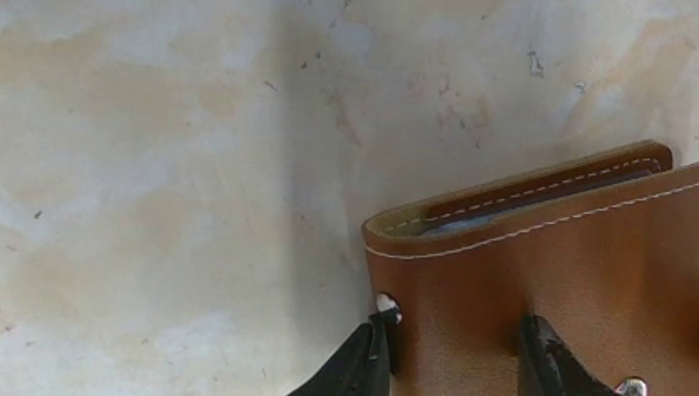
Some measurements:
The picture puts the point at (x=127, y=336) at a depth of 13.9 cm.
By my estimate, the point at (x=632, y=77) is 14.5 cm from the camera.
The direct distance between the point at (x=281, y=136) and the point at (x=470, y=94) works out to 3.6 cm.
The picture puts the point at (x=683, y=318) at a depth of 15.1 cm.
